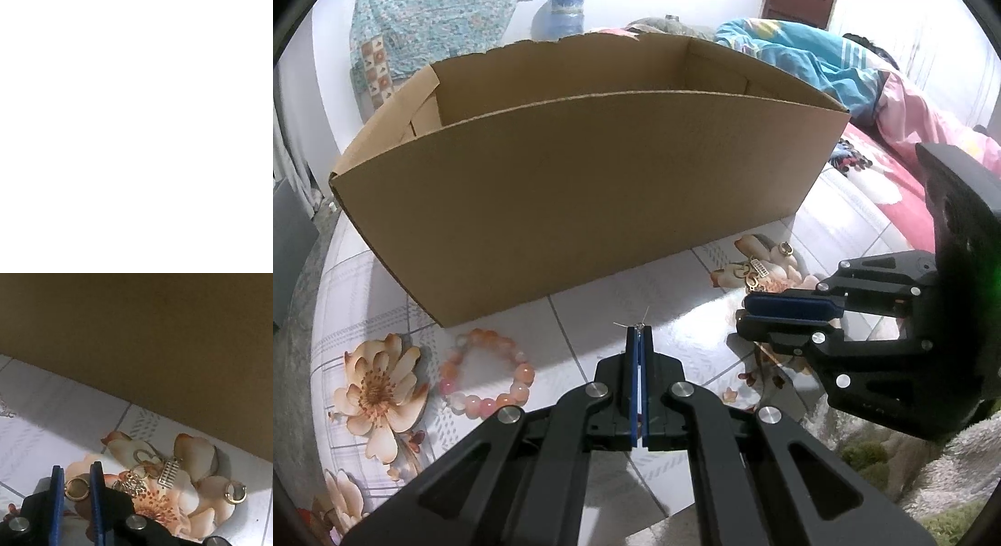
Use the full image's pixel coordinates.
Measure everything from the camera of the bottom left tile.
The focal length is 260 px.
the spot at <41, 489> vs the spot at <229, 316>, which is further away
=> spot at <41, 489>
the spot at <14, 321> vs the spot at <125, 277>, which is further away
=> spot at <14, 321>
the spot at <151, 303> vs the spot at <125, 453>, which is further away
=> spot at <125, 453>
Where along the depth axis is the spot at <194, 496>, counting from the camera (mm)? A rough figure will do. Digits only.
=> 128
